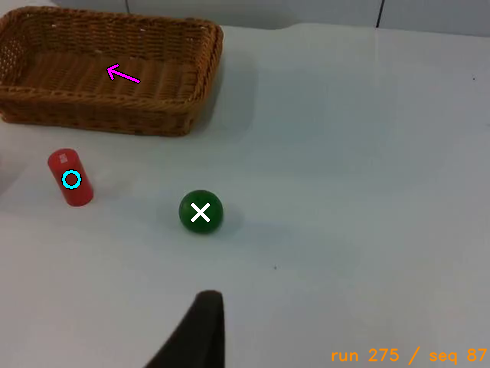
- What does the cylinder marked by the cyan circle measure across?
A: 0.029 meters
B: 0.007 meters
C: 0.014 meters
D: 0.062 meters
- A
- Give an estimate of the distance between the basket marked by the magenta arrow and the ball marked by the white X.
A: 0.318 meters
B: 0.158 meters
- A
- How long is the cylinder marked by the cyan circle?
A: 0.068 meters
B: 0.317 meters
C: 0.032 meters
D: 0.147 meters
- A
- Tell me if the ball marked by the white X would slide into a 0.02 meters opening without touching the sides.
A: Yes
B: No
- B
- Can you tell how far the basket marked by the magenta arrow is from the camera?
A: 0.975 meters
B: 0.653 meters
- B
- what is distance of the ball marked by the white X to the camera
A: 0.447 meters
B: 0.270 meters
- A
